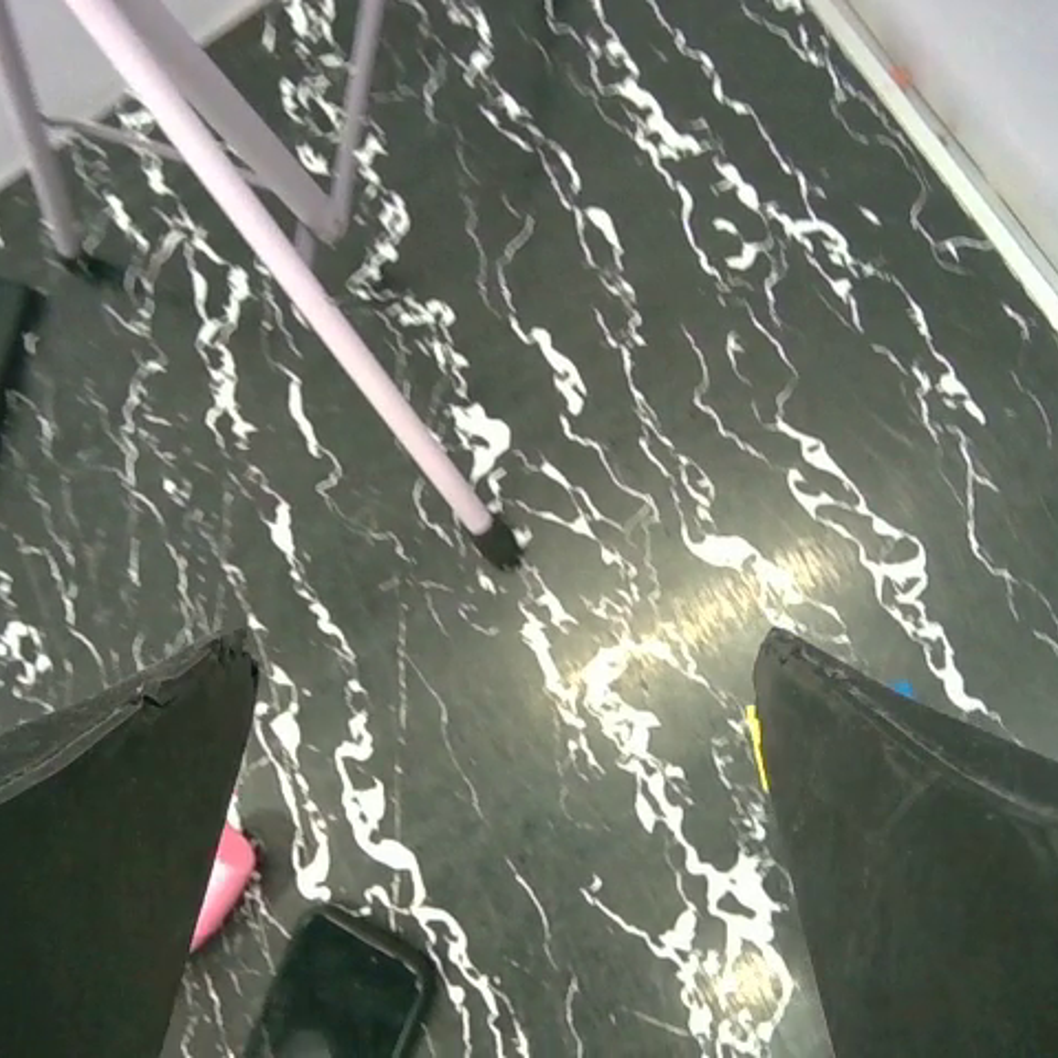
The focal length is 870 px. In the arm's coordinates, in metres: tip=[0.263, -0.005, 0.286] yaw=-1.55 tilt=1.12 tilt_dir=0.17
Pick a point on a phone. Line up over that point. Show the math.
Phone: at (353, 990)
Where the gripper would land: (683, 711)
Offset right in the picture ~ -0.161 m
Offset up in the picture ~ -0.131 m
Picture right, in the arm's axes = (cos(yaw), sin(yaw)) = (cos(-1.55), sin(-1.55)) = (0.021, -1.000)
Picture up, in the arm's axes = (-sin(yaw), cos(yaw)) = (1.000, 0.021)
Move = offset right * picture right + offset up * picture up = -0.161 * (0.021, -1.000) + (-0.131) * (1.000, 0.021) = (-0.134, 0.158) m
Target = tip + move = (0.263, -0.005) + (-0.134, 0.158) = (0.129, 0.153) m
Distance to move = sqrt((-0.134)**2 + 0.158**2) = 0.207 m
Lined up before moving (within 0.02 m)? 0.207 >= 0.02, so no
